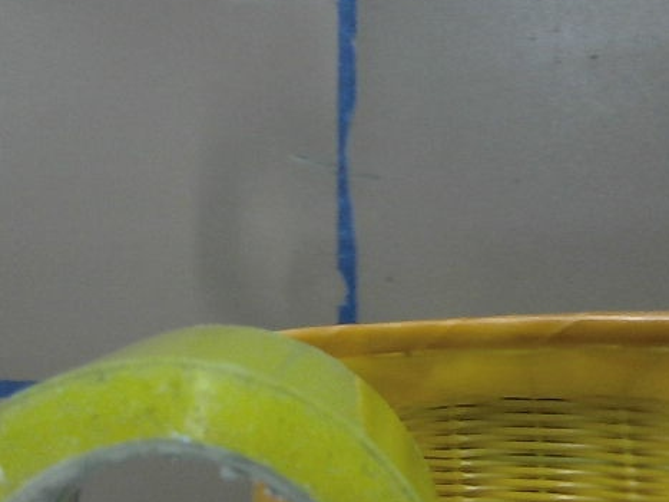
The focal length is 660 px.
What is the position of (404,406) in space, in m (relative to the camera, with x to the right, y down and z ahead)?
(0.031, 0.068, 0.290)

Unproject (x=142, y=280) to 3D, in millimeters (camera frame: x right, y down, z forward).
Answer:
(-108, 16, 380)

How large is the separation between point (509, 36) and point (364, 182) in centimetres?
10.2

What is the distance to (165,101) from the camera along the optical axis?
385mm

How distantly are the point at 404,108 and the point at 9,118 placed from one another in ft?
0.789

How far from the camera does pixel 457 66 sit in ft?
1.075

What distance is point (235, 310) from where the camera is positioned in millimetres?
364

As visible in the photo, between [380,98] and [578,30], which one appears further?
[380,98]

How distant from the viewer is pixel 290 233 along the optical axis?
1.166 feet

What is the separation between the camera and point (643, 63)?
0.977 ft

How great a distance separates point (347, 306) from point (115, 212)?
149mm

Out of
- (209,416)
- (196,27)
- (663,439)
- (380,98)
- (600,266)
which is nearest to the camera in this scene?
(209,416)

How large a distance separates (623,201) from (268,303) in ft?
0.607

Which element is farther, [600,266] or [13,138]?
[13,138]

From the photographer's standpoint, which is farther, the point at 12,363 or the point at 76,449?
the point at 12,363

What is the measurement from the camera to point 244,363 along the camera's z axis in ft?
0.337

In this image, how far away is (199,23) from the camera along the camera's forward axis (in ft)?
1.247

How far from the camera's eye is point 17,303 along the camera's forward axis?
0.395 meters

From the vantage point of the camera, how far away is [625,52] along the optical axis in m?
0.301

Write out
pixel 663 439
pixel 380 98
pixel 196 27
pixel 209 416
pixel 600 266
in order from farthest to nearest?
pixel 196 27, pixel 380 98, pixel 600 266, pixel 663 439, pixel 209 416

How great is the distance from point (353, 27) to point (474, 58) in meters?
0.068

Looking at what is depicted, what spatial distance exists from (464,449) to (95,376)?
0.734ft

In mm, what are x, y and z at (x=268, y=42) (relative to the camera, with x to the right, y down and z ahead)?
(-36, -116, 365)
